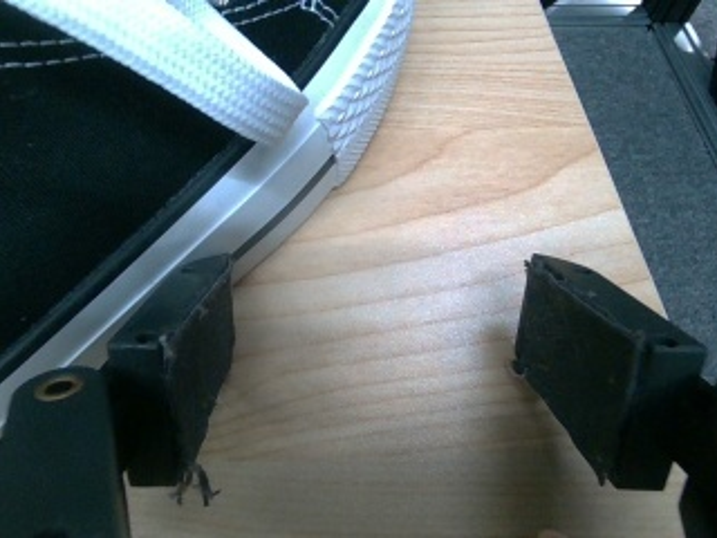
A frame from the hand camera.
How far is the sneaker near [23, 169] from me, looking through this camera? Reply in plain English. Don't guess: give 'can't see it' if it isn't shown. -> The sneaker near [23, 169] sits about 2.8 in away.
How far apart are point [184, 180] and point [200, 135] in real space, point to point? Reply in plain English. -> Around 0.3 in.
